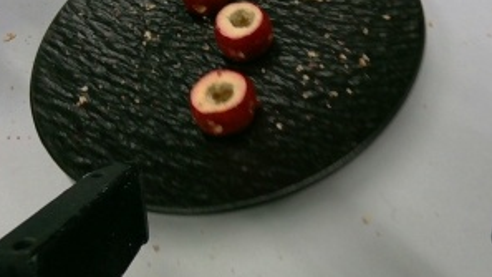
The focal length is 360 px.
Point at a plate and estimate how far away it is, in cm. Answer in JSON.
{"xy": [126, 52], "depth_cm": 20.8}
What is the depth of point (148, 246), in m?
0.16
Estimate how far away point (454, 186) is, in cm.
15.8
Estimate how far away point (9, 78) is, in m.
0.23
